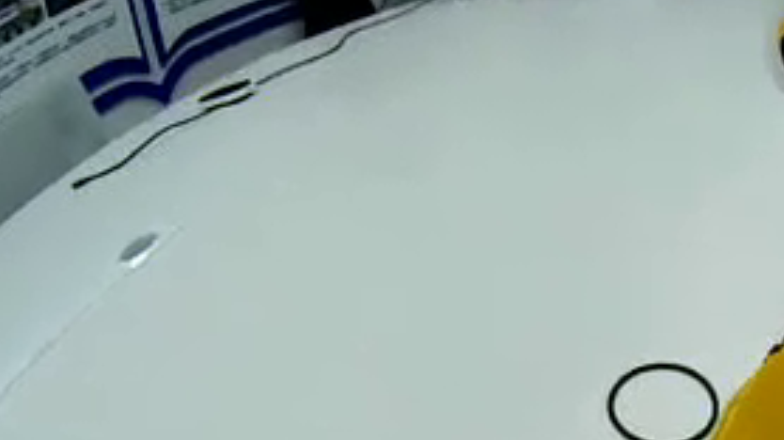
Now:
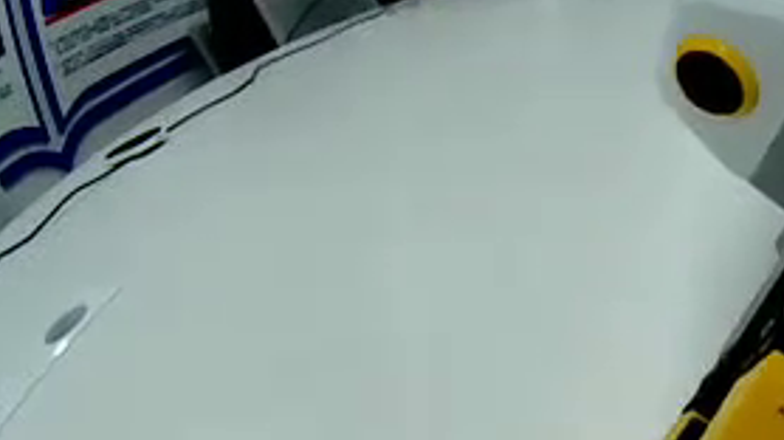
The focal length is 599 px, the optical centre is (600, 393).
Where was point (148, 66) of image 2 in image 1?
[254, 12]
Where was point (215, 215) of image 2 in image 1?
[282, 170]
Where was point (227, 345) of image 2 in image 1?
[265, 279]
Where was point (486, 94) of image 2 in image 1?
[537, 87]
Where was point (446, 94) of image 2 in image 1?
[504, 83]
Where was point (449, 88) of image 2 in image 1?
[508, 78]
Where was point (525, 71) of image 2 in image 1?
[580, 68]
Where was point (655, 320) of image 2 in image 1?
[590, 299]
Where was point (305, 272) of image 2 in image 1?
[339, 228]
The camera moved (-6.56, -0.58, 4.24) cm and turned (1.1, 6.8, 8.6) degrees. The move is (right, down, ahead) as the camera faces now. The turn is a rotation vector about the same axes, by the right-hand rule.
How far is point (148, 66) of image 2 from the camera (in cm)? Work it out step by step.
In image 1: (254, 12)
Lens distortion: too large to triangulate
Estimated depth: about 150.4 cm
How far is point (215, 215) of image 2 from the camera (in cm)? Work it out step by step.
In image 1: (282, 170)
Lens distortion: too large to triangulate
Estimated depth: about 36.1 cm
